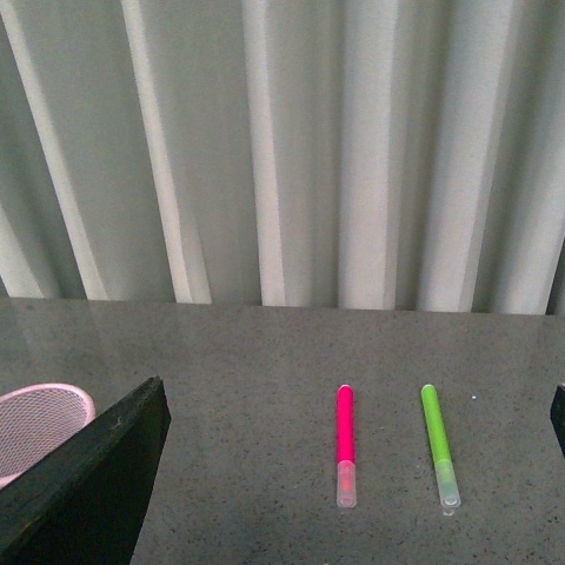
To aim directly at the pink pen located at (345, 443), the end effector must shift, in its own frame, down.
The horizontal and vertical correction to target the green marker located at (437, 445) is 10.3 cm to the right and 26.5 cm down.
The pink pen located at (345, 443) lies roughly 34.7 cm from the fingertips.
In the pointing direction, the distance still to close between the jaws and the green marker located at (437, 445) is 21.9 cm.
